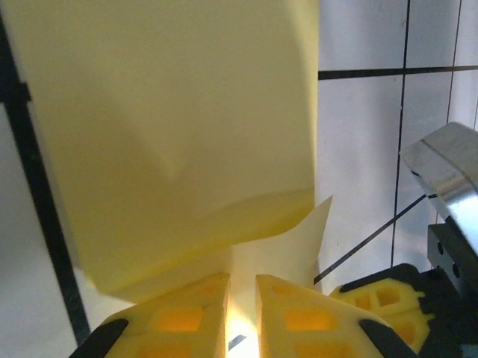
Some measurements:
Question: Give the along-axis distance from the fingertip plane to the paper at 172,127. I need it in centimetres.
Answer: 1.5 cm or so.

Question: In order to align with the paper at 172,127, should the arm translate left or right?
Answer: Left for the paper at 172,127.

